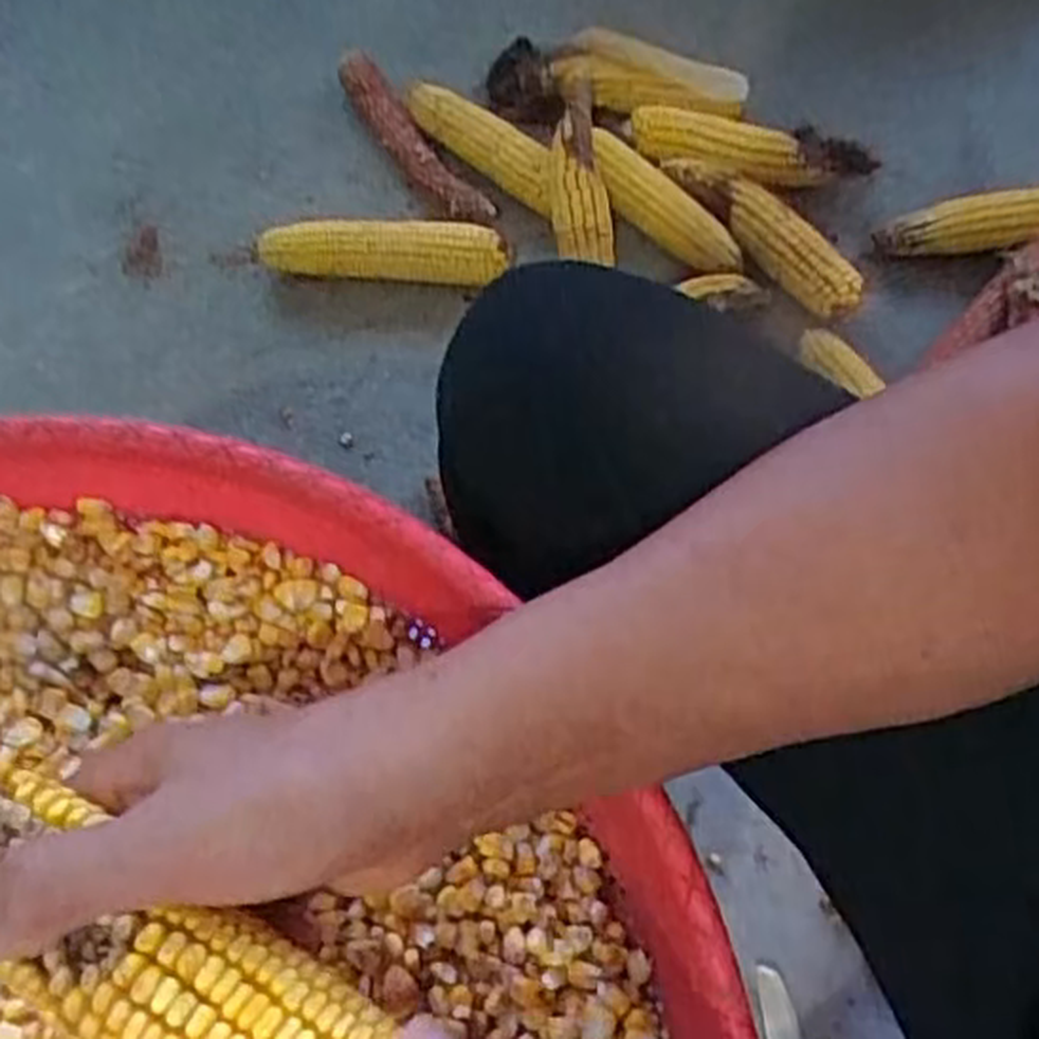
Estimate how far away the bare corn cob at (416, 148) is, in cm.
92.8
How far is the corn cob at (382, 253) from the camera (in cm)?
88.9
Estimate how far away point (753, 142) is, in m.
0.915
